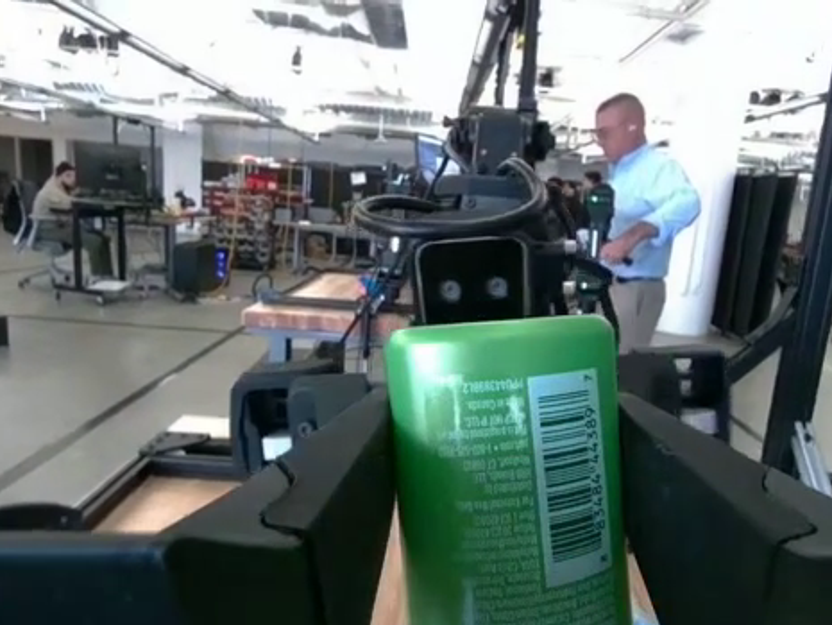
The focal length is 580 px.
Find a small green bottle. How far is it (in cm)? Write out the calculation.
Position in the image: (501, 385)
Edges: (398, 491), (620, 478)
Size in the image = √((620 - 398)² + (491 - 478)²) = 222 px
Physical size ≈ 3.5 cm
Distance = focal length · physical size / size in the image = 580 · 3.5 / 222 = 9.1 cm
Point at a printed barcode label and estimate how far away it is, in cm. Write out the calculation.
Position in the image: (560, 393)
Edges: (561, 374), (580, 579)
Size in the image = √((580 - 561)² + (579 - 374)²) = 206 px
Physical size ≈ 3.2 cm
Distance = focal length · physical size / size in the image = 580 · 3.2 / 206 = 9.0 cm
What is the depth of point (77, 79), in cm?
491.7
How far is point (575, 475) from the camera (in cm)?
8.8
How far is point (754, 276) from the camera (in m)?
4.923
